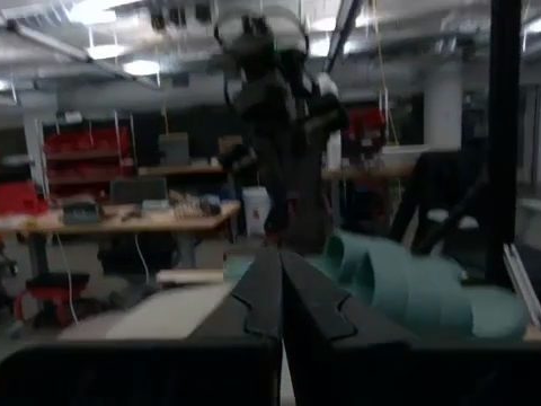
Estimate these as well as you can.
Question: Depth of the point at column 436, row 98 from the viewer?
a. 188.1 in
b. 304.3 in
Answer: a

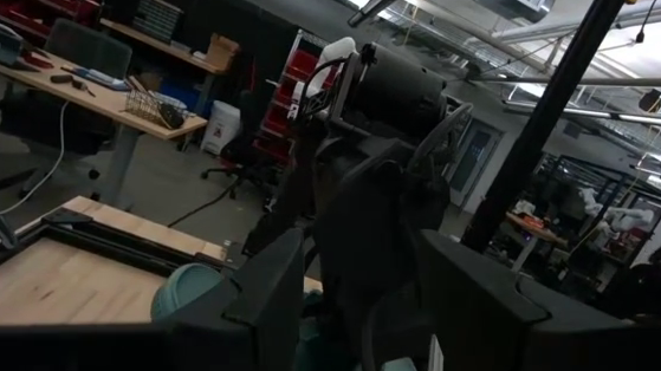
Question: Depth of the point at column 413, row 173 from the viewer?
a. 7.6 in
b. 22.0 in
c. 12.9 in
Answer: a

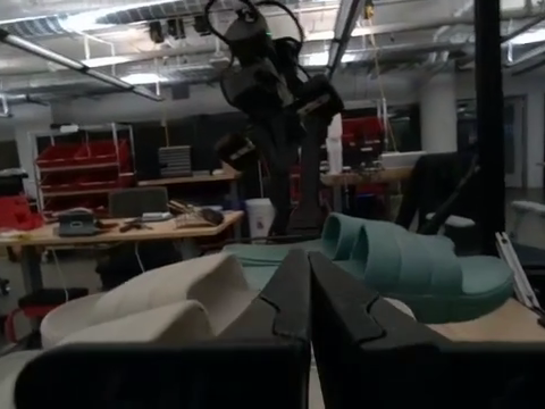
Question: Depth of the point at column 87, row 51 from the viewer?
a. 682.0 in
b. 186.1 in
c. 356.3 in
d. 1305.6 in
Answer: b

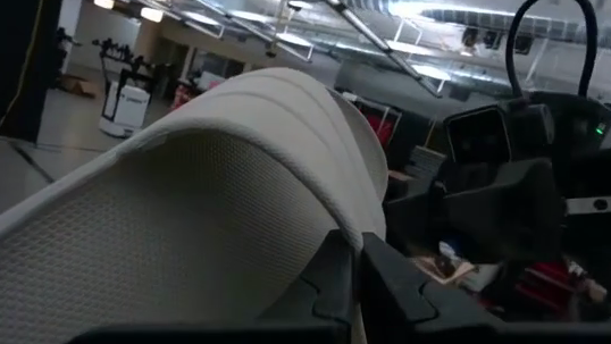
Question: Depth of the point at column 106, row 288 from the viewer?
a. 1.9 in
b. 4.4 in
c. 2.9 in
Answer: b

